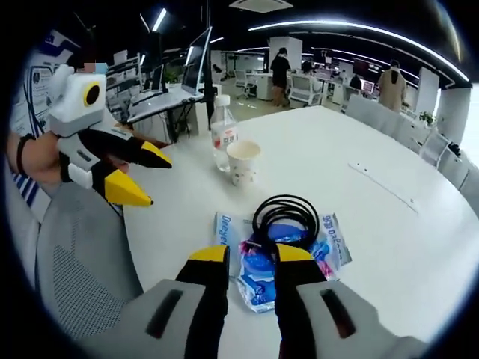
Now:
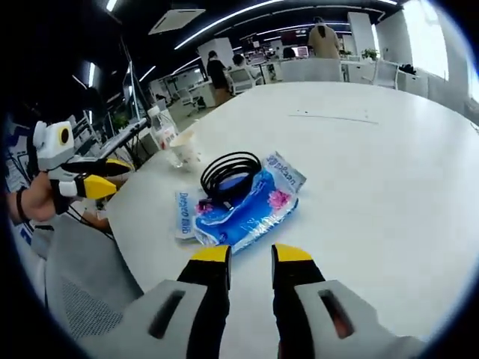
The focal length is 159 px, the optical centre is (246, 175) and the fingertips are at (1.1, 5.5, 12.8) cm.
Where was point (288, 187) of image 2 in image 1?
[334, 261]
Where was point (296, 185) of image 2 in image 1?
[341, 261]
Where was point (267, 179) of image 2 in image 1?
[324, 252]
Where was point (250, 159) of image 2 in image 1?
[309, 213]
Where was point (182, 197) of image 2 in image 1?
[224, 222]
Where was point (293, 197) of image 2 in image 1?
[335, 274]
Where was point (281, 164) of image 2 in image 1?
[335, 233]
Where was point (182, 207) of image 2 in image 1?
[221, 235]
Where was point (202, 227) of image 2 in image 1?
[246, 279]
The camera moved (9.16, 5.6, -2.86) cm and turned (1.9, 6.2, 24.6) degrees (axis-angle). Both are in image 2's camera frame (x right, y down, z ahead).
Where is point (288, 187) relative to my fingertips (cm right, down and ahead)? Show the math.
Match in image 1: (334, 261)
Lens distortion: too large to triangulate
Depth by eye ≈ 20.8 cm
Right of the camera ≈ 5.7 cm
Down from the camera ≈ 1.7 cm
From the fingertips = (right, down, depth) - fingertips = (5.7, 1.7, 20.8) - (1.1, 5.5, 12.8) = (4.6, -3.8, 8.0) cm
Between the fingers? no
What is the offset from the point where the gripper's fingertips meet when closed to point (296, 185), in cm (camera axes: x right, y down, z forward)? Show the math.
Match in image 1: (341, 261)
Lens distortion: too large to triangulate
Depth by eye ≈ 22.3 cm
Right of the camera ≈ 7.2 cm
Down from the camera ≈ 1.4 cm
From the fingertips = (right, down, depth) - fingertips = (7.2, 1.4, 22.3) - (1.1, 5.5, 12.8) = (6.1, -4.1, 9.5) cm
Between the fingers? no
